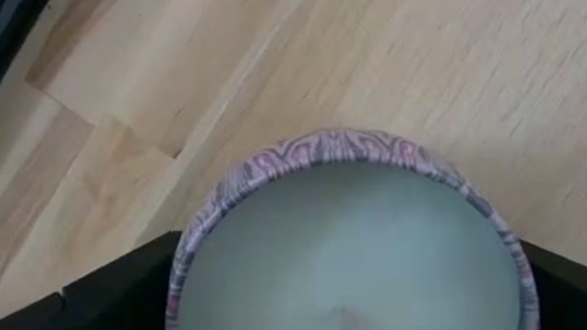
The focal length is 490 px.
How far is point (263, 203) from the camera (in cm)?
7.9
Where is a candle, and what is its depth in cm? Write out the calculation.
Pixel: (352, 299)
Edge pixels: (170, 281), (533, 281)
Size in the image = 533 - 170 = 363 px
True size ≈ 5.9 cm
Distance from the camera = focal length * true size / size in the image = 490 * 5.9 / 363 = 8.0 cm
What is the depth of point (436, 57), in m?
0.248
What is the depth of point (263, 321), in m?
0.080
